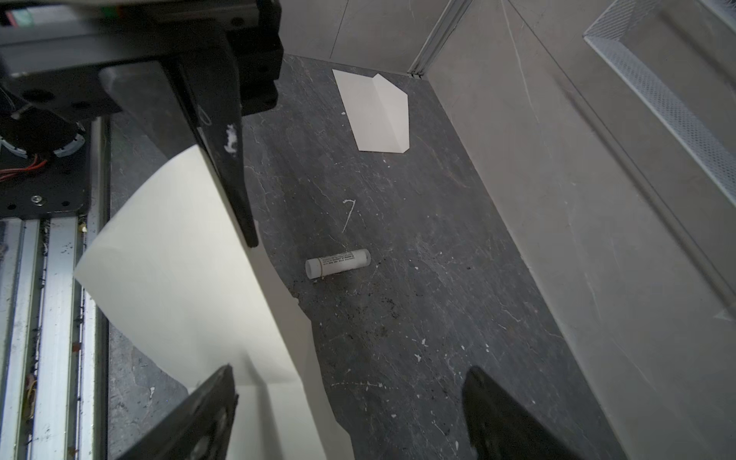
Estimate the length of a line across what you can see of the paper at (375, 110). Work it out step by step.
Real size ≈ 13.9 cm
Edge pixels: (345, 111), (408, 109)
Size in the image = √((408 - 345)² + (111 - 109)²) = 63 px
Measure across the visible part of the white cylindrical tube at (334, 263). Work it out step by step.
Real size ≈ 9.9 cm
Edge pixels: (306, 270), (370, 255)
Size in the image = √((370 - 306)² + (270 - 255)²) = 66 px
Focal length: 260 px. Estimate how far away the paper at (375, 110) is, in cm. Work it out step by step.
Depth = focal length · real size / size in the image = 260 · 13.9 / 63 = 57.4 cm
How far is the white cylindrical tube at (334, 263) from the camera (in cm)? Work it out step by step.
Depth = focal length · real size / size in the image = 260 · 9.9 / 66 = 39.0 cm
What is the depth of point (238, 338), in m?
0.105
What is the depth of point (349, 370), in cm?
33.7
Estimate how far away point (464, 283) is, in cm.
47.8
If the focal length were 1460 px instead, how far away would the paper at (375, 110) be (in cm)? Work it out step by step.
Depth = focal length · real size / size in the image = 1460 · 13.9 / 63 = 322.1 cm
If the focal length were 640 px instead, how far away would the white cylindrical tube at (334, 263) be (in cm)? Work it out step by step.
Depth = focal length · real size / size in the image = 640 · 9.9 / 66 = 96.0 cm
